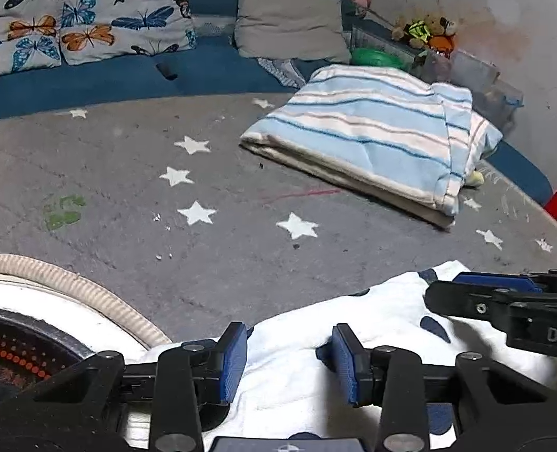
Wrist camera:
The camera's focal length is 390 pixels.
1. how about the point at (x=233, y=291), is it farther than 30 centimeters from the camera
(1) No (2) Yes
(1)
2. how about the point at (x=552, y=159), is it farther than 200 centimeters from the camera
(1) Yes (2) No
(2)
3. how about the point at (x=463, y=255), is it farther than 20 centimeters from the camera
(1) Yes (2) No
(1)
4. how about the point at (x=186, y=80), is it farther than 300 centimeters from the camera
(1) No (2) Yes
(1)
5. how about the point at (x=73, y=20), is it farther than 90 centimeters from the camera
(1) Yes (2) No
(1)
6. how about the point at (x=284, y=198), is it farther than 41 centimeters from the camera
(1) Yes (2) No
(2)
